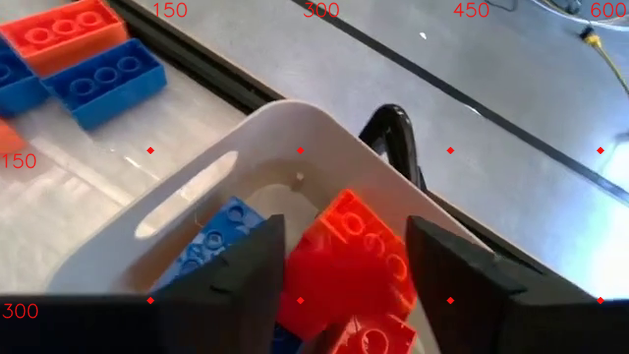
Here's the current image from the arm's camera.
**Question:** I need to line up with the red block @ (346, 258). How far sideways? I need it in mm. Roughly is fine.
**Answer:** 6 millimetres to the right.

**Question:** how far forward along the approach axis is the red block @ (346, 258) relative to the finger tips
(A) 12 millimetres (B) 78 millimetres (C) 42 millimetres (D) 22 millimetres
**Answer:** (C)

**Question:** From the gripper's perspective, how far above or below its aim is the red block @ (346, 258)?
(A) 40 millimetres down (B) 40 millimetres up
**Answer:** (A)

